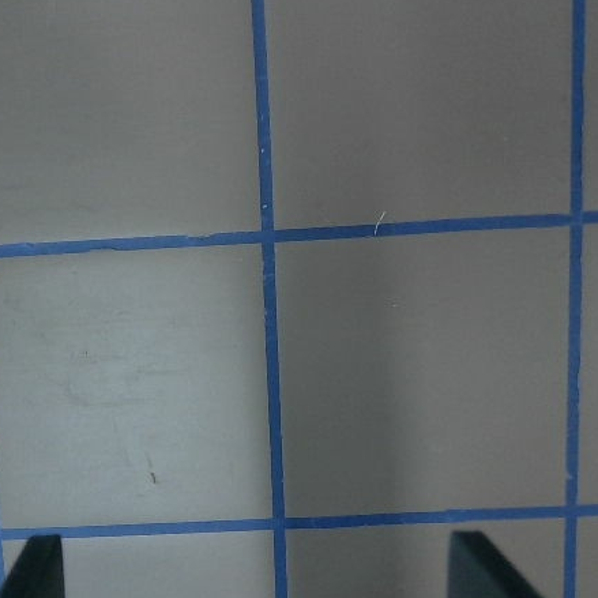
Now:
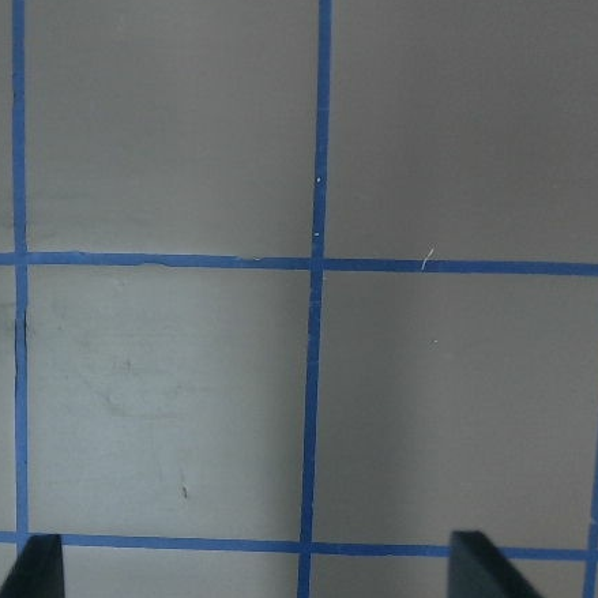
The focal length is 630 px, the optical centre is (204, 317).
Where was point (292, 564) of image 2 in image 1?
[267, 542]
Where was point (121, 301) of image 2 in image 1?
[74, 290]
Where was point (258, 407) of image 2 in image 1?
[220, 387]
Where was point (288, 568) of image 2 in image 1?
[263, 546]
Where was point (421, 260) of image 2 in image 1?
[374, 225]
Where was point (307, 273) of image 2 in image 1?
[258, 246]
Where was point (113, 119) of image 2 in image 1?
[49, 105]
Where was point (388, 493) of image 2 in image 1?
[359, 463]
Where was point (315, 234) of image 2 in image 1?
[263, 207]
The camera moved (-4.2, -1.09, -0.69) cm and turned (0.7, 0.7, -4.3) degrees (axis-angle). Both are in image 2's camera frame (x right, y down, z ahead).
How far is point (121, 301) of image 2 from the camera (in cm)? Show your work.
Match in image 1: (74, 290)
Lens distortion: small
Corrected for the turn = (74, 290) rotated by (-0.7, -0.7, 4.3) degrees = (68, 288)
Shift in x = 68 - 121 = -53 px
Pixels from centre = 68 - 204 = -136 px
Depth = (focal length · move right - pixels from centre · move ahead) / shift = (630 · (-4.2) - (-136) · (-0.69)) / (-53) = (-2646 - 93.84) / (-53) = -2739.84 / (-53) = 51.7 cm
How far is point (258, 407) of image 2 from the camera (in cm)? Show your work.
Match in image 1: (220, 387)
Lens distortion: small
Corrected for the turn = (220, 387) rotated by (-0.7, -0.7, 4.3) degrees = (207, 395)
Shift in x = 207 - 258 = -51 px
Pixels from centre = 207 - 204 = 3 px
Depth = (focal length · move right - pixels from centre · move ahead) / shift = (630 · (-4.2) - 3 · (-0.69)) / (-51) = (-2646 - (-2.07)) / (-51) = -2643.93 / (-51) = 51.8 cm
